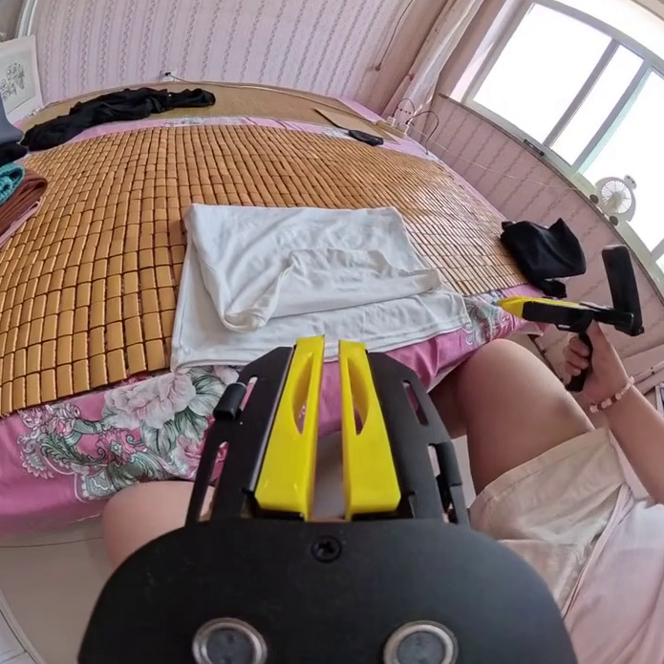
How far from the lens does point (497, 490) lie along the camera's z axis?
0.942 ft

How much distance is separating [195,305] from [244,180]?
1.278ft

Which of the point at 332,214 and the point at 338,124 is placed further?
the point at 338,124

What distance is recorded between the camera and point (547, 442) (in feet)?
0.95

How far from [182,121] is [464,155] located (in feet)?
6.17

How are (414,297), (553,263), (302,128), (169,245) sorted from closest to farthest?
(169,245) → (414,297) → (553,263) → (302,128)

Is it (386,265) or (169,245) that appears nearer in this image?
(169,245)

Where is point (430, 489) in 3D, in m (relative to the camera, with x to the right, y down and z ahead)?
(0.026, 0.041, 0.060)

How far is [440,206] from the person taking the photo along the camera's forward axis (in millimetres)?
833

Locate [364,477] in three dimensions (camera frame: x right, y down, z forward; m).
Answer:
(0.009, 0.038, 0.065)

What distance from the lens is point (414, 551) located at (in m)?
0.04

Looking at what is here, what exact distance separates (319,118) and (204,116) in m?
0.56

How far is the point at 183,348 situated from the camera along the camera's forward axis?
288 millimetres

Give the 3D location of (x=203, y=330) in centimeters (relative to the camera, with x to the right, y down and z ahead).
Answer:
(-16.1, -0.3, 31.3)

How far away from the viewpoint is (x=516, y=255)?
0.79m

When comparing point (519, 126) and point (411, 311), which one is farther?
point (519, 126)

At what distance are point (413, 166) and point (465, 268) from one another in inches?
26.79

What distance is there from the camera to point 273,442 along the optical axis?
2.89 inches

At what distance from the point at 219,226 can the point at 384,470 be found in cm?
44.6

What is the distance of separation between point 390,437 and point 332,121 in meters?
1.46

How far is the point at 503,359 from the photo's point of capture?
43.2 centimetres

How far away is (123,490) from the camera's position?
207mm

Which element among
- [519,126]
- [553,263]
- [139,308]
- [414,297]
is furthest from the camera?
[519,126]
